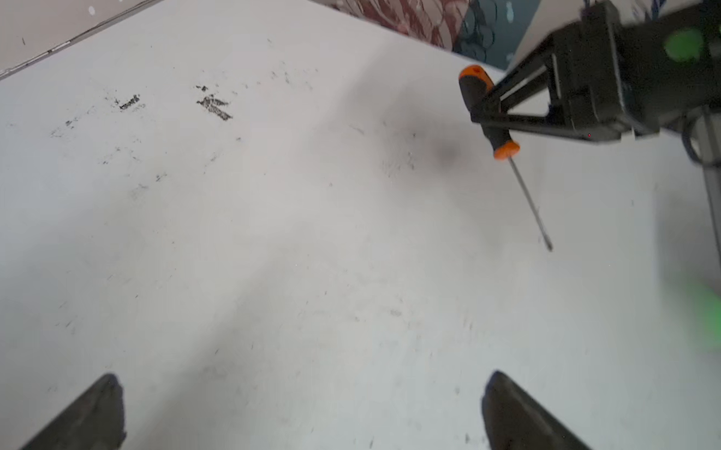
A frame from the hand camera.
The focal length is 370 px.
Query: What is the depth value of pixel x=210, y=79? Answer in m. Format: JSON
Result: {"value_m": 0.400}
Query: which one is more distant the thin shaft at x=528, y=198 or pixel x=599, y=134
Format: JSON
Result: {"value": "thin shaft at x=528, y=198"}
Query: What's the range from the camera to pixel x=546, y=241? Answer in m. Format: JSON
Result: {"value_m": 0.358}
